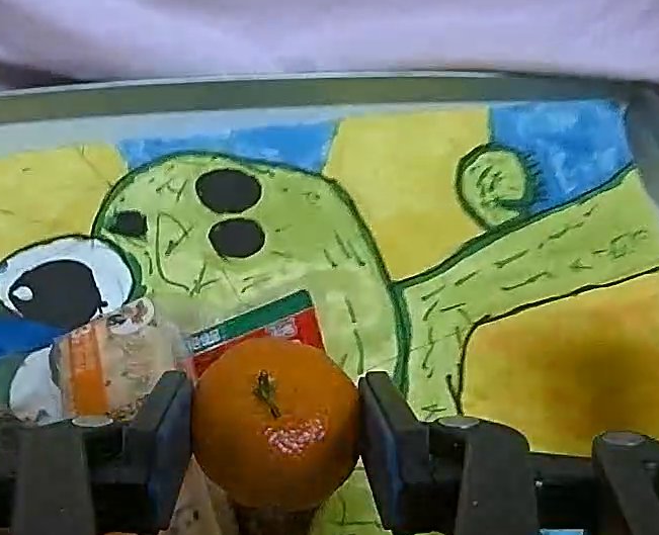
Question: Identify whichever of the grey-rimmed tray @ (248, 95) and the small orange mandarin @ (273, 424) lies farther from the camera.
Answer: the grey-rimmed tray

Question: I'm trying to tell which is farther from the camera, the point at (162, 102) or the point at (424, 446).
Answer: the point at (162, 102)

Question: Distance of the point at (451, 327) from the lens? In cm, please.
Answer: approximately 26.5 cm

Question: How far away from the viewer does the point at (215, 527) sit? In cm, please.
Answer: approximately 16.9 cm

Question: How far is the point at (580, 489) from where the picture was taken? In cm, please.
Answer: approximately 9.8 cm

